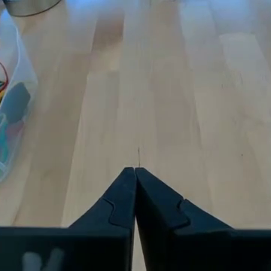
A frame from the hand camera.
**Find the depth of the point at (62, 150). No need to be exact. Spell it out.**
Twenty-seven centimetres

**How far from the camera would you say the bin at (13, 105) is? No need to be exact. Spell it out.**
Twenty-seven centimetres

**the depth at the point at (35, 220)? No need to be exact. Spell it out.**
Twenty-two centimetres

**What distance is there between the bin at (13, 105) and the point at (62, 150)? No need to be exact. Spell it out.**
Eight centimetres

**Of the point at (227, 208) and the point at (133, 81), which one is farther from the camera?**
The point at (133, 81)

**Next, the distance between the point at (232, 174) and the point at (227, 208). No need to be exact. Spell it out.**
Three centimetres

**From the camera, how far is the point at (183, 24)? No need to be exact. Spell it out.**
Thirty-eight centimetres

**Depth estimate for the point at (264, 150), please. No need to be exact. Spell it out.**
Twenty-five centimetres

